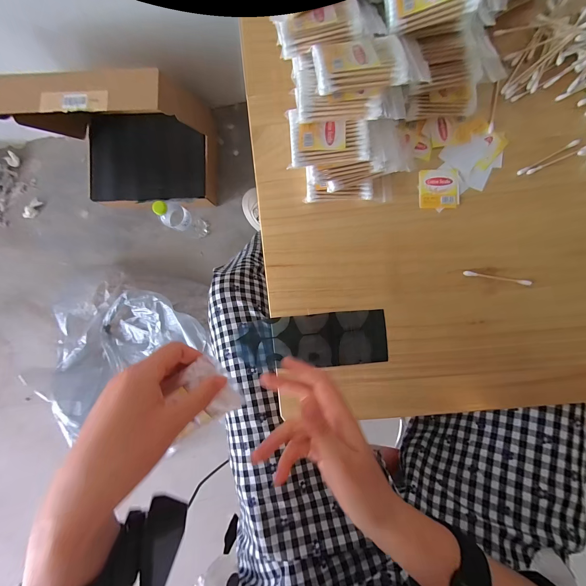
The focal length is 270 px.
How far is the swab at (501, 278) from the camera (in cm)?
29.4
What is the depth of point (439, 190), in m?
0.295
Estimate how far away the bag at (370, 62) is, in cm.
22.3
